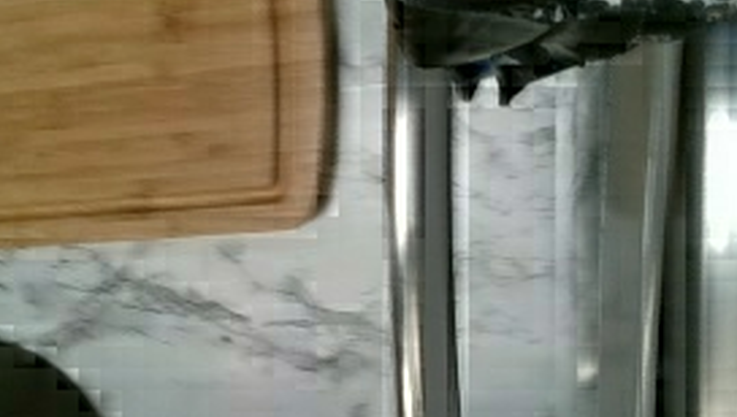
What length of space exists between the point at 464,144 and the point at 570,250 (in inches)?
2.84

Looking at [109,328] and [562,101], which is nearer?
[562,101]

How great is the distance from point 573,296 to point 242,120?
18.5cm

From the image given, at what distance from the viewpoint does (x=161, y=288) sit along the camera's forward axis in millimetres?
468

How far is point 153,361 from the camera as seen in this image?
0.48 metres

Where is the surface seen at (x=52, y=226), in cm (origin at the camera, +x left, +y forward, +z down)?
(17.5, 45.8, 1.0)

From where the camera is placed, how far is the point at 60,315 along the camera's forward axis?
0.49m

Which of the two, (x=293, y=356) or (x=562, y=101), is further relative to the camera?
(x=293, y=356)

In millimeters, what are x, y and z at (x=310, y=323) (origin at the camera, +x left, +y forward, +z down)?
(31, 448, 62)

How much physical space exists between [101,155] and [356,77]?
0.14 meters

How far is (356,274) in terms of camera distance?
437mm

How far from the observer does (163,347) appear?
47.5 centimetres

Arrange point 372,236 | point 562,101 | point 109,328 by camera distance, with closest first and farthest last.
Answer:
point 562,101
point 372,236
point 109,328

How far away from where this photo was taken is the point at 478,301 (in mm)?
422

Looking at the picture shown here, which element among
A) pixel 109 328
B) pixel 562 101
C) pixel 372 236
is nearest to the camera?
pixel 562 101

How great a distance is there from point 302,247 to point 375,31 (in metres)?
0.12

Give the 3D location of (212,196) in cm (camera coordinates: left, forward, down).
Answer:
(8.1, 43.0, -0.6)

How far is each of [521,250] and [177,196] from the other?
7.03 inches

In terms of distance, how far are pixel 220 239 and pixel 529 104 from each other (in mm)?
179

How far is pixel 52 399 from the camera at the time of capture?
1.558ft

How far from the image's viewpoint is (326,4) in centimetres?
40.8

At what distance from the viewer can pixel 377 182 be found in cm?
42.6

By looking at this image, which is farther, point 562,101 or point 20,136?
point 20,136
